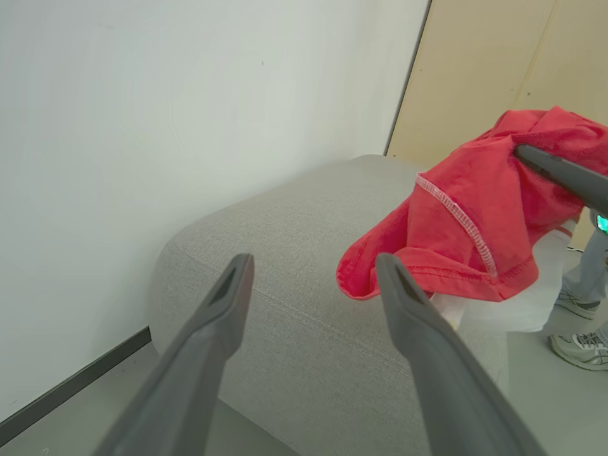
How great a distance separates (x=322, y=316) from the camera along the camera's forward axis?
0.389 m

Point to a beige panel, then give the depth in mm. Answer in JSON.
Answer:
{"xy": [485, 63], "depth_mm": 1315}

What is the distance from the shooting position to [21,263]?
1.366ft

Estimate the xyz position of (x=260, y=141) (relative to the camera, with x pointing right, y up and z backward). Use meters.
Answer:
(-0.105, 0.208, -0.751)

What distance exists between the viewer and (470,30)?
50.97 inches

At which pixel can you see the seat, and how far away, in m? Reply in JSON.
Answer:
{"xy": [270, 254], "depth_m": 0.456}

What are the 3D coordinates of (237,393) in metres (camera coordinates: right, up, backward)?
(-0.095, -0.237, -0.451)

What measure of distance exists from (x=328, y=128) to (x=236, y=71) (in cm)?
48.7

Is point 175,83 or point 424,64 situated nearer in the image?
point 175,83

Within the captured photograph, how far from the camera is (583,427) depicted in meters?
0.671

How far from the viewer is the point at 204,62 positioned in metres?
0.527

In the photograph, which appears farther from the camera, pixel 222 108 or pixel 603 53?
pixel 603 53

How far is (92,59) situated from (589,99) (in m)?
1.731

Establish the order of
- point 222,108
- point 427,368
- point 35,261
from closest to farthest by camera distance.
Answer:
point 427,368
point 35,261
point 222,108

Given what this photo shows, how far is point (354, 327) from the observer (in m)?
0.378

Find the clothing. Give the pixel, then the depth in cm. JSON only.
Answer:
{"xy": [473, 209], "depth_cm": 19.9}

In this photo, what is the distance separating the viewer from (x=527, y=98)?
1299mm

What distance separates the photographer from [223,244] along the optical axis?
470 millimetres

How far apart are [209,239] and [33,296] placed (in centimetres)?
25.6

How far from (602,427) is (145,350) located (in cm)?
106.8
